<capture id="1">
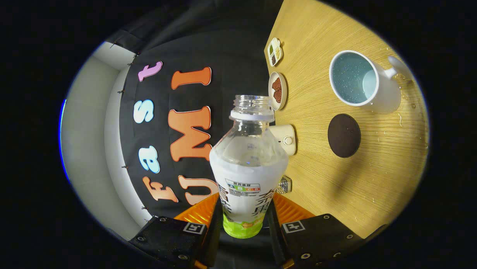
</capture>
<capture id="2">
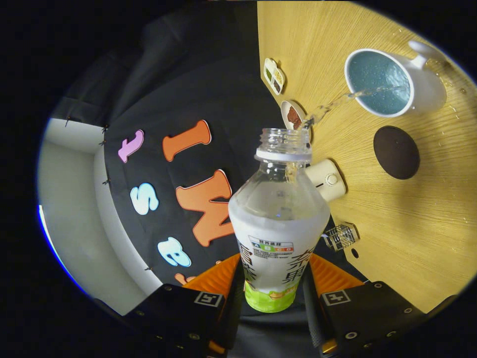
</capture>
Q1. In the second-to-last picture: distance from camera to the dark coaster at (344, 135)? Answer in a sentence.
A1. I'd say 18.5 centimeters.

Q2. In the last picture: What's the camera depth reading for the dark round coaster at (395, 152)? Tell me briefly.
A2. About 15.2 centimeters.

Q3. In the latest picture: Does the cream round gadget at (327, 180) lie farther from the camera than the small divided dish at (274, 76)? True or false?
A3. false

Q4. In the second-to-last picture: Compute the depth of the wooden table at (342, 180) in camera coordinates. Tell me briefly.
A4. Estimated at 17.4 centimeters.

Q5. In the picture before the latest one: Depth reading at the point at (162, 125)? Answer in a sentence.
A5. I'd estimate 72.2 centimeters.

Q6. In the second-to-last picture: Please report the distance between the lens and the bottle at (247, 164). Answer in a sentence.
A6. It's about 7.3 centimeters away.

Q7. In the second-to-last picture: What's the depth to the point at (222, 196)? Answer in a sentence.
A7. The point at (222, 196) sits about 9.6 centimeters away.

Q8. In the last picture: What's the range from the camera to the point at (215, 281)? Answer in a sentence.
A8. I'd estimate 9.4 centimeters.

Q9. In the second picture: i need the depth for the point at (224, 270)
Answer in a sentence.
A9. The point at (224, 270) sits about 11.0 centimeters away.

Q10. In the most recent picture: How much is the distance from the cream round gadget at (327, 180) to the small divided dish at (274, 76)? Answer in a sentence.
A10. It's about 42.6 centimeters.

